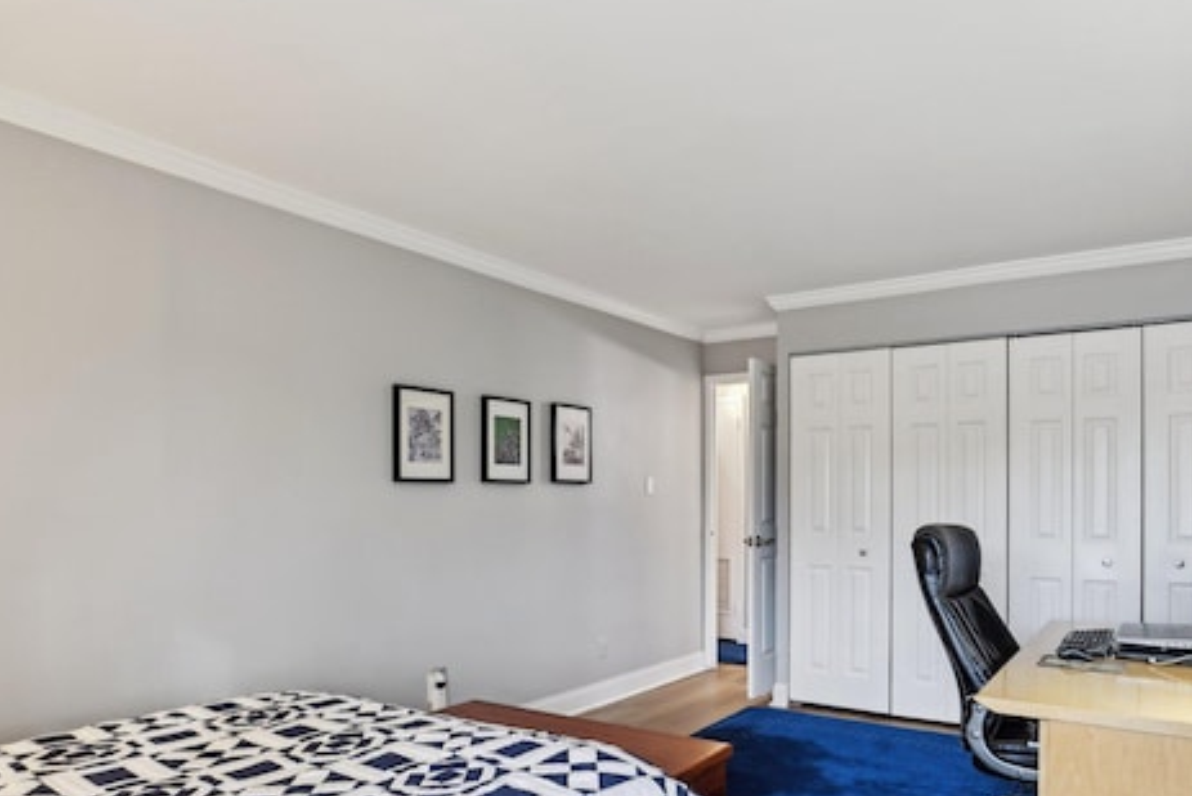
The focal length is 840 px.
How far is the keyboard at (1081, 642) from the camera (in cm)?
254.1
